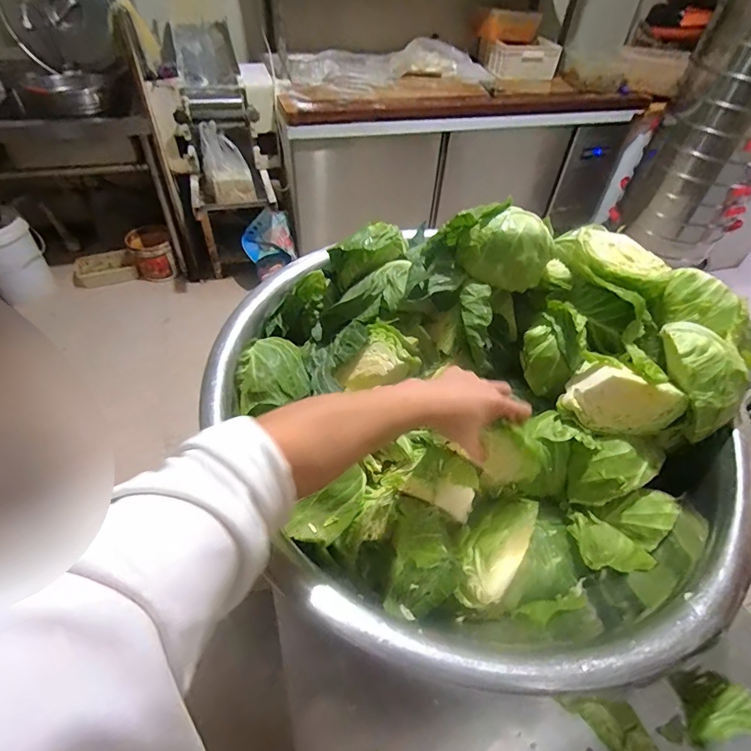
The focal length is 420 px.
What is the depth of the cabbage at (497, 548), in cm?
52.3
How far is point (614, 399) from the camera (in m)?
0.53
